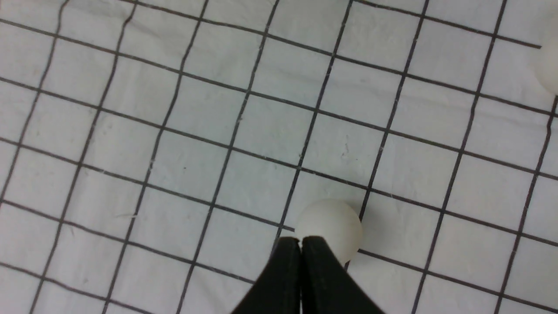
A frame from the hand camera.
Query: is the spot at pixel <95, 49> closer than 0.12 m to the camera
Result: No.
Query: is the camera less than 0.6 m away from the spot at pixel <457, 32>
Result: Yes.
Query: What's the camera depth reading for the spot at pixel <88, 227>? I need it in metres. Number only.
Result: 0.274
